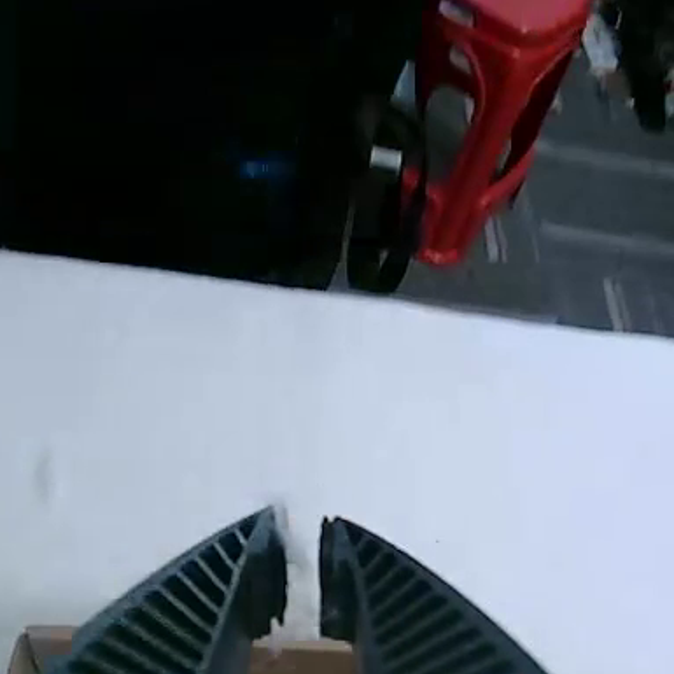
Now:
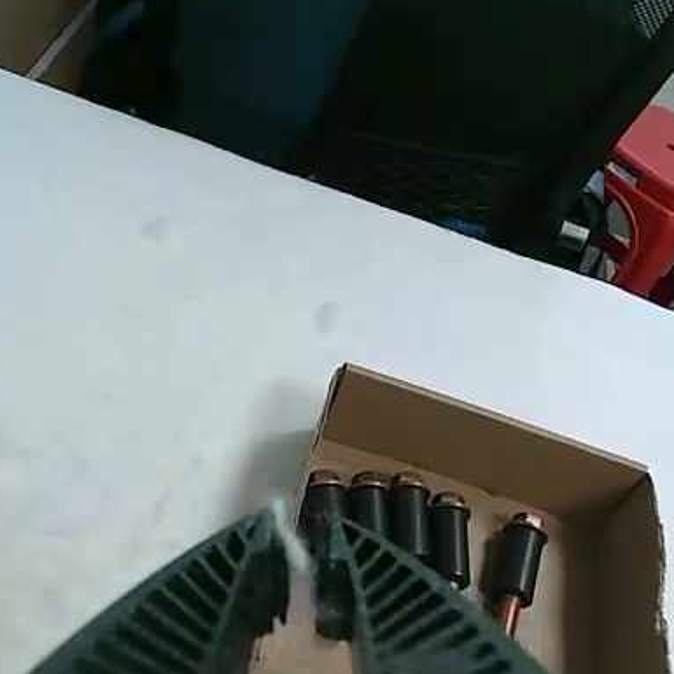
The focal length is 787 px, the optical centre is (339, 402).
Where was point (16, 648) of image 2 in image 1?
out of view
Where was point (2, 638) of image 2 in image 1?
out of view
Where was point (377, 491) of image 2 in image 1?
out of view
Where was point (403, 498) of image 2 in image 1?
out of view
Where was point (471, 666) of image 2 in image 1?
on the gripper
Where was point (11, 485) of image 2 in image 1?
out of view
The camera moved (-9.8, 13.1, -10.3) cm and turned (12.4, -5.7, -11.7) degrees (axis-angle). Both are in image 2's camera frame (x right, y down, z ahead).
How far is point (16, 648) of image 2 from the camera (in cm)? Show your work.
Same point in image 1: out of view, so can't triangulate
Estimated depth ~ 29.9 cm
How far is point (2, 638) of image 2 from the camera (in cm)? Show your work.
Same point in image 1: out of view, so can't triangulate
Estimated depth ~ 30.0 cm
